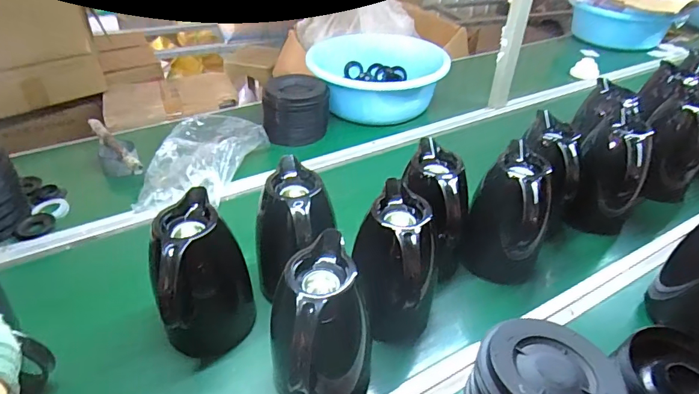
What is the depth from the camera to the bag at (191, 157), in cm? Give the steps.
Edges: (133, 210), (262, 126)
True size across the view ≈ 32.1 cm
Size in pixels = √((262 - 133)² + (210 - 126)²) = 154 px
Focal length ≈ 450 px
Depth = focal length · true size / size in pixels = 450 · 32.1 / 154 = 93.8 cm
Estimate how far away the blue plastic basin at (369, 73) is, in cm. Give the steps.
Edges: (305, 62), (451, 62)
True size across the view ≈ 40.3 cm
Size in pixels = 451 - 305 = 146 px
Depth = focal length · true size / size in pixels = 450 · 40.3 / 146 = 124.2 cm
